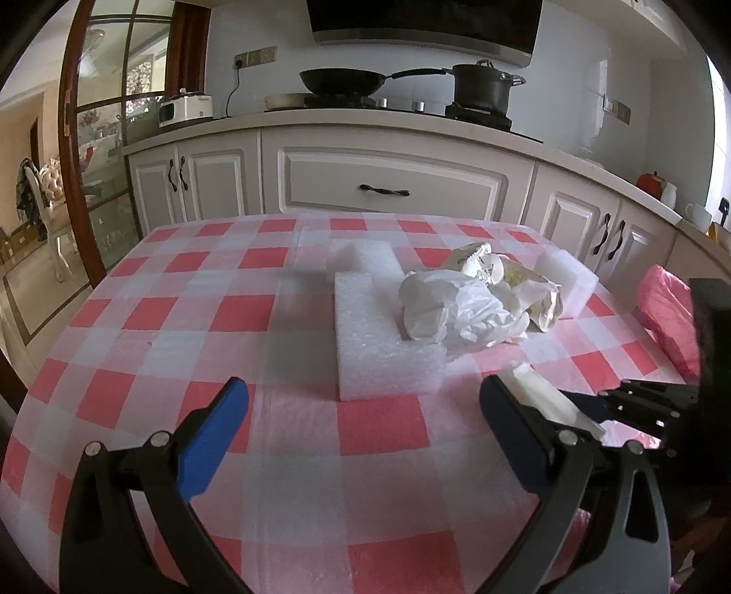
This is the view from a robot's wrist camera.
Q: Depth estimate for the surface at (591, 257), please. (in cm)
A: 60.8 cm
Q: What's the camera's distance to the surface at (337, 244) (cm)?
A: 26.6 cm
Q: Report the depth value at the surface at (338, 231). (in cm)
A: 41.4 cm
